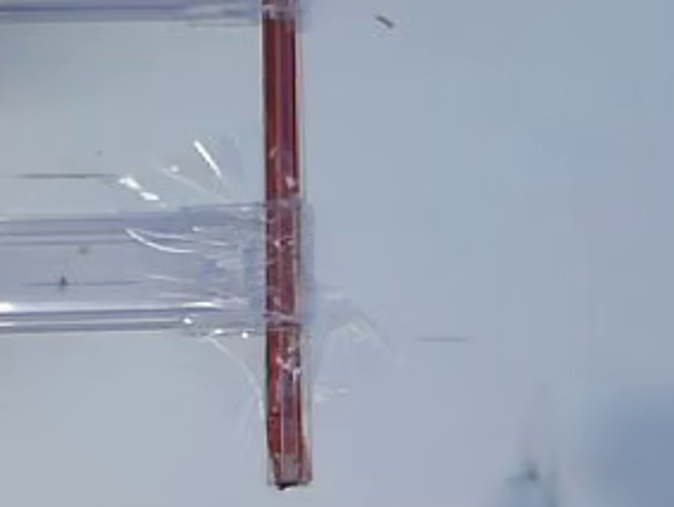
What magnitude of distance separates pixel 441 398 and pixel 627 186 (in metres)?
0.090

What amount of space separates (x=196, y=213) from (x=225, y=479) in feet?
0.272

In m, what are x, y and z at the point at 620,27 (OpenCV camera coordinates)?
(0.092, -0.073, 0.382)

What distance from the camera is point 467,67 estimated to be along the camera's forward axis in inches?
14.77

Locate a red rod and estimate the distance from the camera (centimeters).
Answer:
(277,134), 36.4 centimeters

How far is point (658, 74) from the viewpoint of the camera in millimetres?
375

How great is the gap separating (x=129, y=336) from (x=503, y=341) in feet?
0.356

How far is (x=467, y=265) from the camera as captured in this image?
1.139ft

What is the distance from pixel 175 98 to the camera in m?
0.369

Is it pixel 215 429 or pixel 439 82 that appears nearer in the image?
pixel 215 429

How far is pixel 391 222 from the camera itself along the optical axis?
353 mm

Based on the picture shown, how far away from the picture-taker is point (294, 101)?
1.212 ft

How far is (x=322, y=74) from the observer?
0.374 meters

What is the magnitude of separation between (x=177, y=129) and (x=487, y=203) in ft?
0.324

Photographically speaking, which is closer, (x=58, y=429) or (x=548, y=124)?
(x=58, y=429)

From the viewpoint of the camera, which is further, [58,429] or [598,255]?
[598,255]

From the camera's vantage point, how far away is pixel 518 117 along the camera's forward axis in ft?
1.208

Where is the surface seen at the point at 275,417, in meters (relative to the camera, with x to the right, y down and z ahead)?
(-0.018, 0.046, 0.326)
